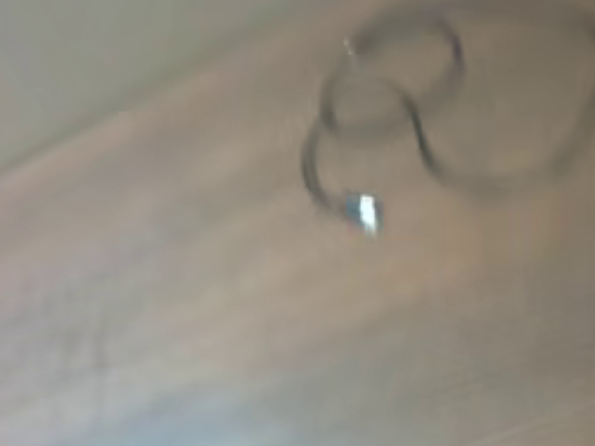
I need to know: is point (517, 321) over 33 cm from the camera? Yes.
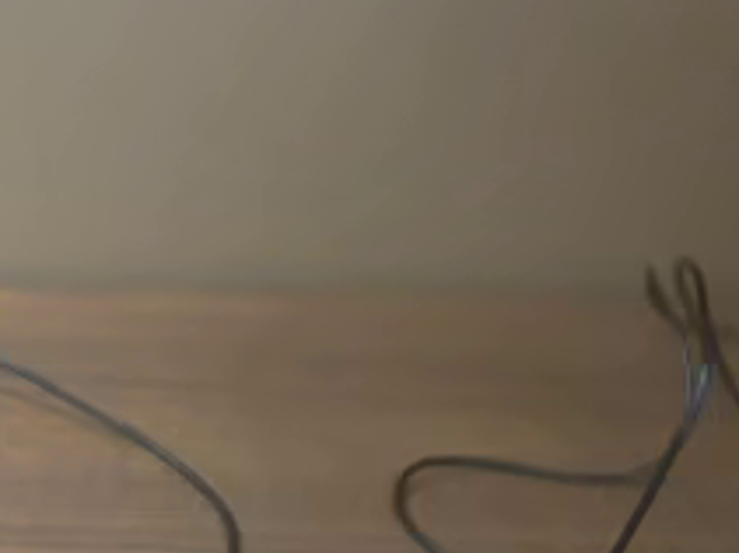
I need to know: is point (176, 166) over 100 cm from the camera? No.
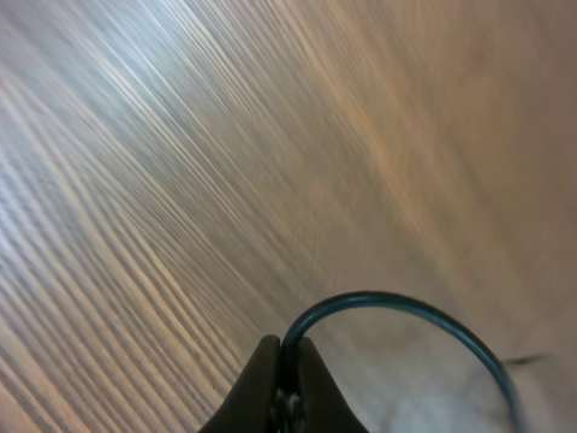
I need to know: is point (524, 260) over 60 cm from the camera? No.
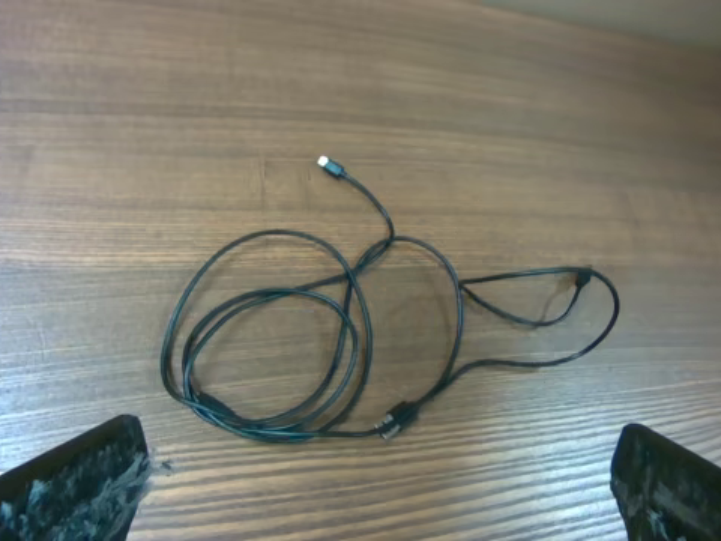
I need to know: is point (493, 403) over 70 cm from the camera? No.
